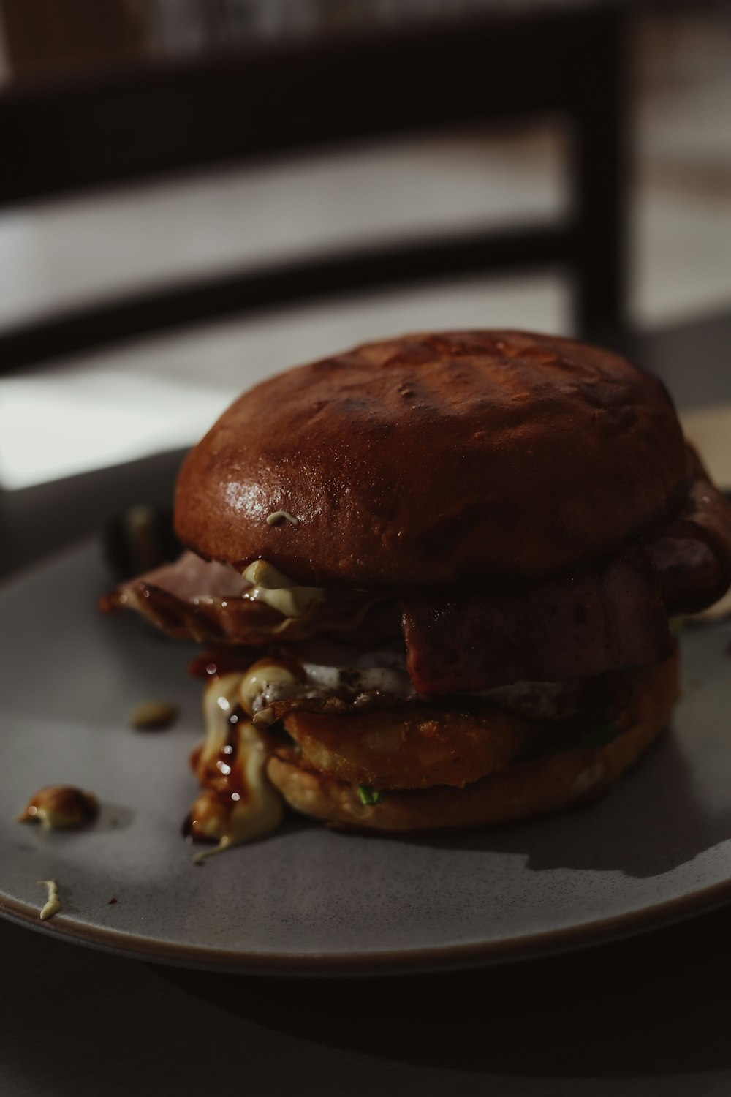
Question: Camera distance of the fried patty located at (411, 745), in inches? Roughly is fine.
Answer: 15 inches.

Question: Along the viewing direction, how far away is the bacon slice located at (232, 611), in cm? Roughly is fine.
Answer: 39 centimeters.

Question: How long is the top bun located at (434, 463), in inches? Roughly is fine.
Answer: 4 inches.

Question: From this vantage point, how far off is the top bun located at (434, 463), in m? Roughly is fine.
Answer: 0.37 meters.

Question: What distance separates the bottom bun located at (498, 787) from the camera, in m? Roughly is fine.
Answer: 0.39 meters.

